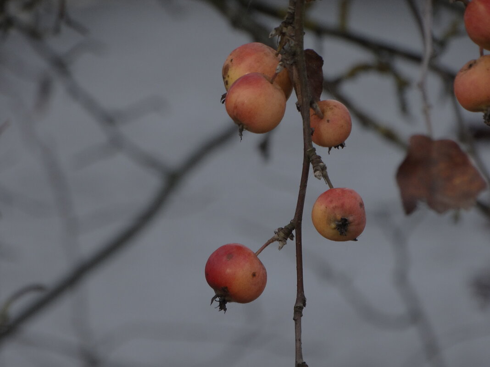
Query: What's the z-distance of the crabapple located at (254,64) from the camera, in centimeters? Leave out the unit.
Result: 42.7
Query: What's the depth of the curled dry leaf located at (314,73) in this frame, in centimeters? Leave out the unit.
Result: 41.5
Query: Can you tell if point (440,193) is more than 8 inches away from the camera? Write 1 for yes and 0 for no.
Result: 1
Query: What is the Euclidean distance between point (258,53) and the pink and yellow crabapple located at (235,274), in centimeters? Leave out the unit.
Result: 10.6
